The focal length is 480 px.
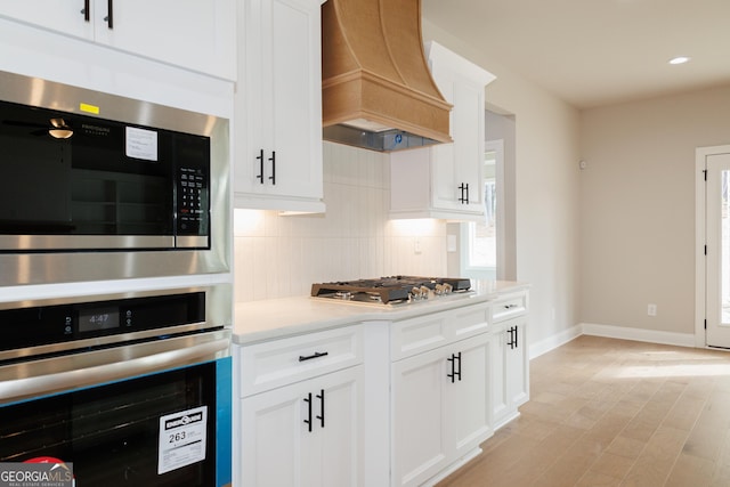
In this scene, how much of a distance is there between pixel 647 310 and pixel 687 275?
23.0 inches

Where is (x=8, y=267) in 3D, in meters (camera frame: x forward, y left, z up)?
(1.07, 0.80, -0.05)

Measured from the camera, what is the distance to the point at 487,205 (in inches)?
259

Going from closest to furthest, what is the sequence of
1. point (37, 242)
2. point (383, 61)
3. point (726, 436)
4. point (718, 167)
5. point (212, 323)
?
1. point (37, 242)
2. point (212, 323)
3. point (383, 61)
4. point (726, 436)
5. point (718, 167)

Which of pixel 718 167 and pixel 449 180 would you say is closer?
pixel 449 180

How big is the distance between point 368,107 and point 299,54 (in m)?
0.39

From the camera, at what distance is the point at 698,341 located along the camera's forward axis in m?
5.29

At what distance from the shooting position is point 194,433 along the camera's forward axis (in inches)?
54.9

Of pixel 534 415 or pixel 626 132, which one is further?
pixel 626 132

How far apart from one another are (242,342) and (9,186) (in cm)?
77

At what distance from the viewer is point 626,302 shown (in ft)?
18.9

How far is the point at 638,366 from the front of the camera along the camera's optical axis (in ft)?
14.9

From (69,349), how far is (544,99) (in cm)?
519

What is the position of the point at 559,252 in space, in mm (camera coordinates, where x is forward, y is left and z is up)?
(5512, -2245, -105)

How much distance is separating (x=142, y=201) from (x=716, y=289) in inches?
233

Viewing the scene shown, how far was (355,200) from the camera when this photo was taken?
2.97 m

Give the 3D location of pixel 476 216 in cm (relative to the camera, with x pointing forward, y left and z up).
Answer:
(345, -80, 20)

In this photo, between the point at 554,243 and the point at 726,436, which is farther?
the point at 554,243

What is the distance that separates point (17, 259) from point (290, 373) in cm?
93

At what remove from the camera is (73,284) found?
1159 mm

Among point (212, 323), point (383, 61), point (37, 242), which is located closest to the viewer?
point (37, 242)

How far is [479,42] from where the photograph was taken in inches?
156

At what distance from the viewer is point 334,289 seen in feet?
8.13
